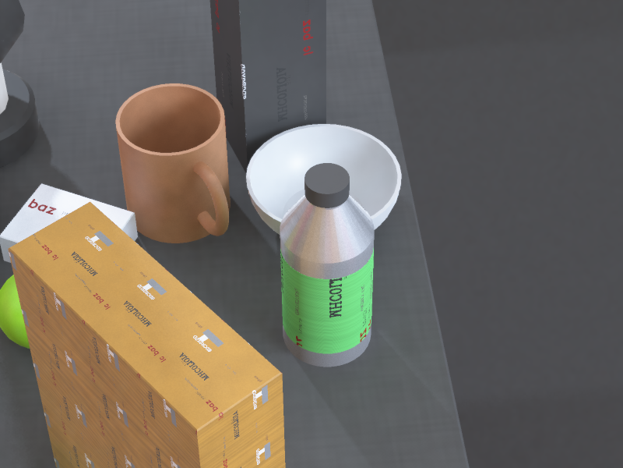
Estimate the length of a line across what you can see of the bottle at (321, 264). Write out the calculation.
Physical span ≈ 6.3 cm
Edges: (281, 264), (372, 264)
Span in pixels = 372 − 281 = 91 px
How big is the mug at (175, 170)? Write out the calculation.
Physical span ≈ 12.3 cm
Edges: (166, 84), (183, 242)
Span in pixels = √((183 − 166)² + (242 − 84)²) = 159 px
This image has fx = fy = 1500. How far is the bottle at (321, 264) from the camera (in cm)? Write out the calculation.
Distance = focal length × physical span / span in pixels = 1500 × 6.3 / 91 = 103.8 cm
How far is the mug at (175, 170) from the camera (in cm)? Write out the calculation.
Distance = focal length × physical span / span in pixels = 1500 × 12.3 / 159 = 116.0 cm
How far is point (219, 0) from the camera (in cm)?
114.8
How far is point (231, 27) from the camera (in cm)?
113.6
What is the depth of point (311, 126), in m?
1.196
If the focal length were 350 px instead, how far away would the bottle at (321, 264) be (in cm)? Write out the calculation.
Distance = focal length × physical span / span in pixels = 350 × 6.3 / 91 = 24.2 cm
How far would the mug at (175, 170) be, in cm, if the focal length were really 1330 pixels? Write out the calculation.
Distance = focal length × physical span / span in pixels = 1330 × 12.3 / 159 = 102.9 cm
